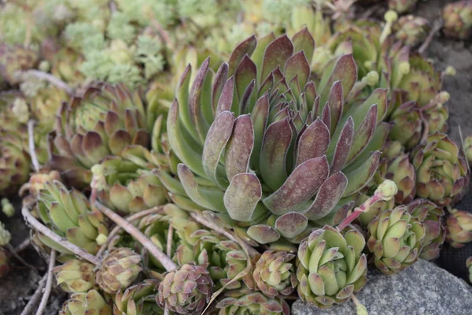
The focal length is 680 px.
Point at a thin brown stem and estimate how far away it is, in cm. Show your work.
Pixel: (138, 237)
Edges: (95, 201), (176, 268)
Apparent size = sqrt((176 - 95)**2 + (268 - 201)**2) = 105 px
Actual size ~ 4.6 cm
Depth = focal length * actual size / apparent size = 680 * 4.6 / 105 = 29.8 cm
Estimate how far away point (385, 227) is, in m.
0.278
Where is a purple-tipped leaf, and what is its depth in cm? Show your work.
Pixel: (197, 101)
Edges: (200, 140), (206, 58)
Apparent size = sqrt((206 - 200)**2 + (140 - 58)**2) = 82 px
Actual size ~ 3.5 cm
Depth = focal length * actual size / apparent size = 680 * 3.5 / 82 = 29.0 cm
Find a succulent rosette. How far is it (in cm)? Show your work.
Pixel: (273, 140)
Edges: (172, 150), (389, 127)
Apparent size = sqrt((389 - 172)**2 + (150 - 127)**2) = 218 px
Actual size ~ 9.1 cm
Depth = focal length * actual size / apparent size = 680 * 9.1 / 218 = 28.4 cm
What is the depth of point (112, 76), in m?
0.376
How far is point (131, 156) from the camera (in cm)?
32.9
